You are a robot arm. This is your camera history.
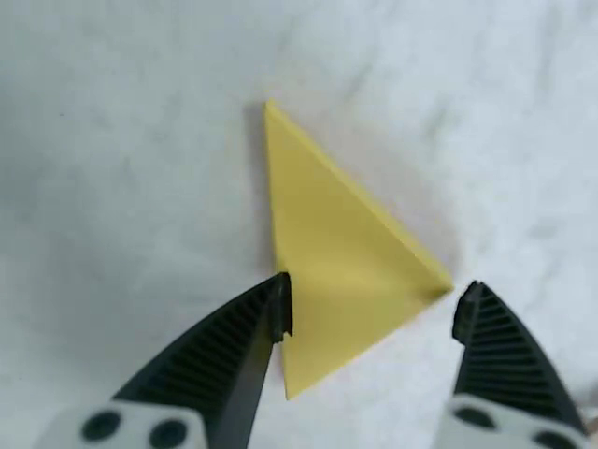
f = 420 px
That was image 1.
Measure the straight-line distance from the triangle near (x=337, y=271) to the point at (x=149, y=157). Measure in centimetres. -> 7.1 cm
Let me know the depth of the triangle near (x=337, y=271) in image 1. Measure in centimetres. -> 13.1 cm
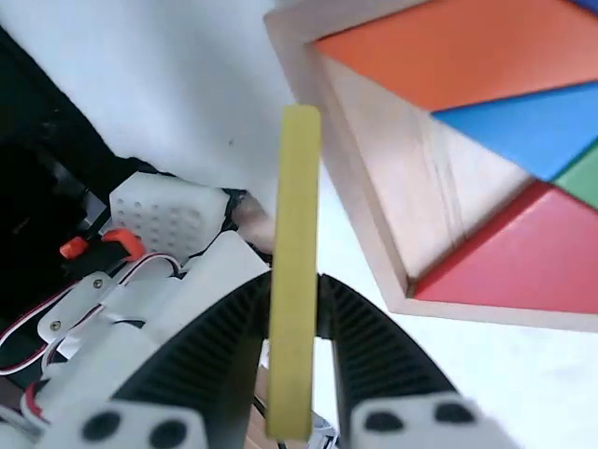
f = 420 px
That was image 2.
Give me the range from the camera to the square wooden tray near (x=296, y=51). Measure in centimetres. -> 12.8 cm
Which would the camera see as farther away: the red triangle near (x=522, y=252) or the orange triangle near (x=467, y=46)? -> The red triangle
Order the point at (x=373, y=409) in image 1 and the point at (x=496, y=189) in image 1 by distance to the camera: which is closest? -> The point at (x=496, y=189) in image 1
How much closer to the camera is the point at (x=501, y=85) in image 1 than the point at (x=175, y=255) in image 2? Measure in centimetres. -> 8.7 cm
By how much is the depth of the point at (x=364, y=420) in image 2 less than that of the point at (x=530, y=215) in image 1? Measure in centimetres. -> 5.3 cm
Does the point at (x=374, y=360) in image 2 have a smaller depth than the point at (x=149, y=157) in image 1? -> Yes
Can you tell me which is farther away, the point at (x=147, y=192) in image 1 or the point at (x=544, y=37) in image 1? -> The point at (x=147, y=192) in image 1
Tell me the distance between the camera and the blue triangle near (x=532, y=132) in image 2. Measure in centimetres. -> 11.2 cm
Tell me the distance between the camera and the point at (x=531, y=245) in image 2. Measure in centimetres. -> 13.2 cm
